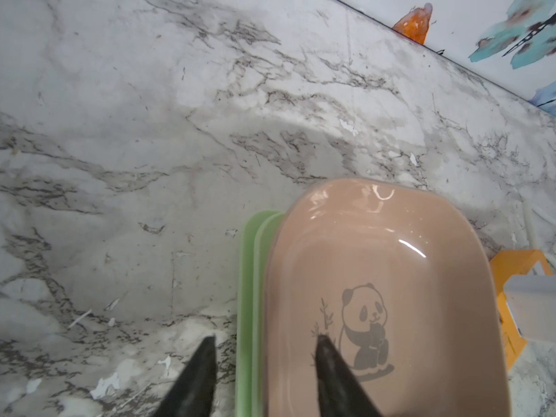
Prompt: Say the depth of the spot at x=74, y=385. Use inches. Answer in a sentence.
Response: I'd say 4.1 inches.

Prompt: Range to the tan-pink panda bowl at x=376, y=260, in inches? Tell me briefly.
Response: About 6.9 inches from the camera.

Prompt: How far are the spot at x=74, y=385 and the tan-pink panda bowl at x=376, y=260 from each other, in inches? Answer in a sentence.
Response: That's roughly 7.4 inches.

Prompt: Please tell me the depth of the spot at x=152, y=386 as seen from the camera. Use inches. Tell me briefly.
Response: Close to 4.7 inches.

